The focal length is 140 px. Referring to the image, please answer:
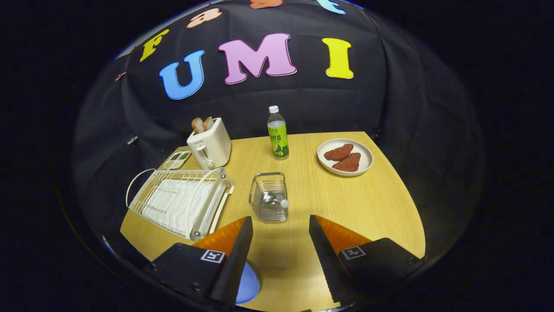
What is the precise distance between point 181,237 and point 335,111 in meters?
0.90

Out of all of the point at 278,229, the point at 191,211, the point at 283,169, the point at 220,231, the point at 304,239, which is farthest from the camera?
the point at 283,169

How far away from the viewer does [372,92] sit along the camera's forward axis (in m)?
0.58

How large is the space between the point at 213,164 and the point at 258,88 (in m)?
0.45

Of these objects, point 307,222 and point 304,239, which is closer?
point 304,239

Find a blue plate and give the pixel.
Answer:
(249, 284)

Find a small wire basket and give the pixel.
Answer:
(268, 197)

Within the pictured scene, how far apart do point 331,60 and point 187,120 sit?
0.87 meters

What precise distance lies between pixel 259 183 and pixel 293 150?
0.27 metres

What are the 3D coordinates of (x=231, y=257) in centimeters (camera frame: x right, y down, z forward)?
(-3.2, 7.1, 6.8)

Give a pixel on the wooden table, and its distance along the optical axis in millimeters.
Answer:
(372, 203), 302 millimeters

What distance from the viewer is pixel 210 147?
1.505ft

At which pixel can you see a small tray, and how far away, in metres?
(177,159), 0.601 metres

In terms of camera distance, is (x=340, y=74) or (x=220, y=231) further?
(x=340, y=74)

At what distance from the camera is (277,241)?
27.3 centimetres

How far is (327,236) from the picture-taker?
0.312 feet

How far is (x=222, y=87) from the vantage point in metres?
0.57

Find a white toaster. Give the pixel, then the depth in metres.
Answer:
(209, 144), 0.452 metres

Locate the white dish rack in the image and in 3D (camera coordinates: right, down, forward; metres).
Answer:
[181,201], at (-0.336, 0.156, 0.377)

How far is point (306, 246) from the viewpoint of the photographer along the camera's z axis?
0.825ft

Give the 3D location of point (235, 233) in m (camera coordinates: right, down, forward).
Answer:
(-0.039, 0.072, 0.104)

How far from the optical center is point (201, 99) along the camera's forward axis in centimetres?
59.9

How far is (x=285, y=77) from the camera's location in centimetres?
55.3
